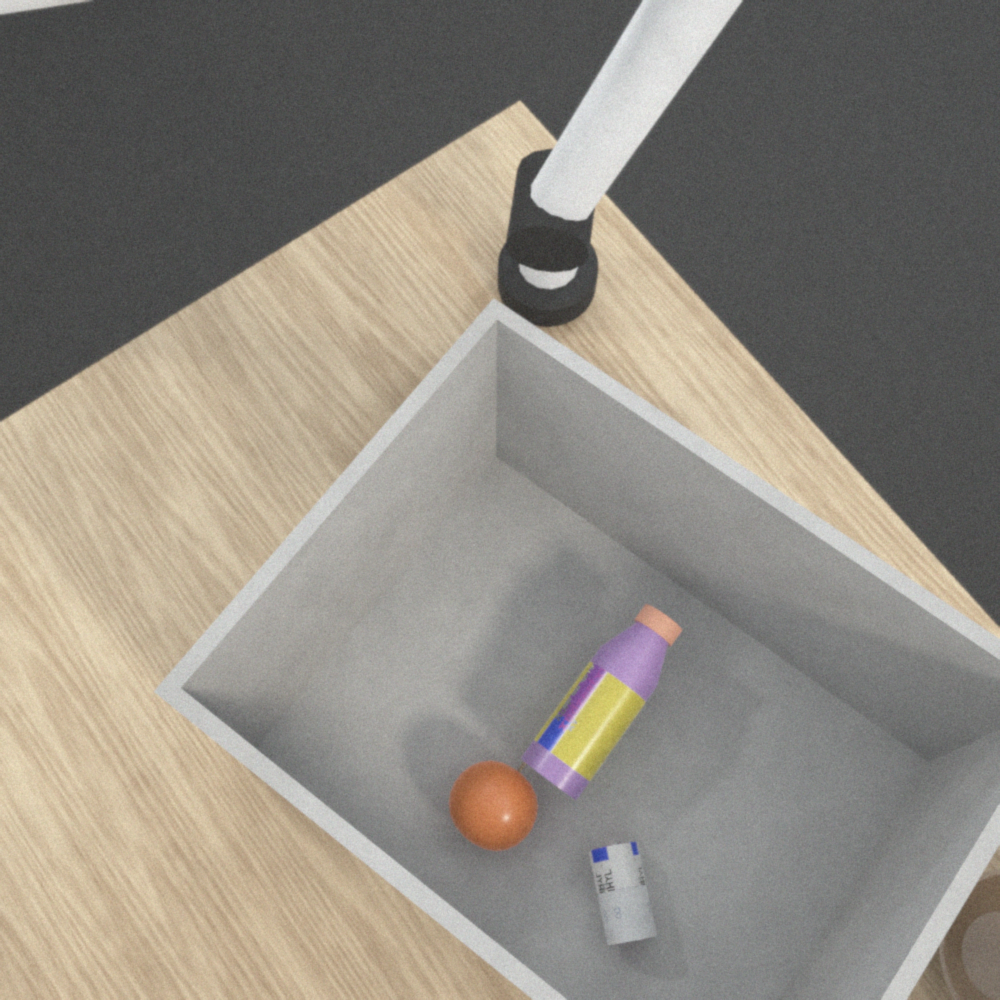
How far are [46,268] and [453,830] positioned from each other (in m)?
1.54

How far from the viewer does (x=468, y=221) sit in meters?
1.02

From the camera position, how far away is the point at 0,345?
2.02 meters

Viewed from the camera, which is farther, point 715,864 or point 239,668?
point 715,864

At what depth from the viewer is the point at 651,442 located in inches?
29.23

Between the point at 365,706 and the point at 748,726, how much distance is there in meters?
0.27

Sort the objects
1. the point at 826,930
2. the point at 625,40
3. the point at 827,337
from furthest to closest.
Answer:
the point at 827,337 > the point at 826,930 > the point at 625,40

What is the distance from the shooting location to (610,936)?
80.6 cm

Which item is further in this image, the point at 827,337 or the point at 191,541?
the point at 827,337

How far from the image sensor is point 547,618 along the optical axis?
905 mm

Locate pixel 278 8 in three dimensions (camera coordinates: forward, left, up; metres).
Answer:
(2.261, 0.402, 0.892)

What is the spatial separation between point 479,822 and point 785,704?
23.9 centimetres

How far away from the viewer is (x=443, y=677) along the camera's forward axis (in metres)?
0.89

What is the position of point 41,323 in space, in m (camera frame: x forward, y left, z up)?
(2.036, 0.749, 0.288)

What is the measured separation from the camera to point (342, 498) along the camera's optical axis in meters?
0.70

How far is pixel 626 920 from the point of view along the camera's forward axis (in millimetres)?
802

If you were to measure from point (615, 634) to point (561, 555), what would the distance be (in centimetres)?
7.1
